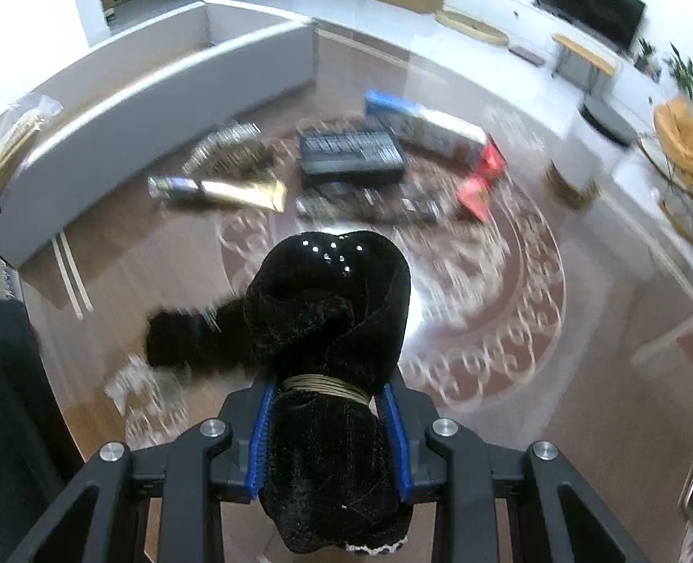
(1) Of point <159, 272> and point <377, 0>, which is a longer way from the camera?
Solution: Point <377, 0>.
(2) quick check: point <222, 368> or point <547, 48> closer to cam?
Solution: Point <222, 368>.
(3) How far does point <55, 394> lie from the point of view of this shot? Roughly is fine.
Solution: Approx. 21 cm.
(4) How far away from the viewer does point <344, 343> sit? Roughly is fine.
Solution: Approx. 10 cm.
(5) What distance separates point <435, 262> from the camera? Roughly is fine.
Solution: Approx. 30 cm.
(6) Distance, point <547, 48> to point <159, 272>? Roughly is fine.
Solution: Approx. 294 cm.
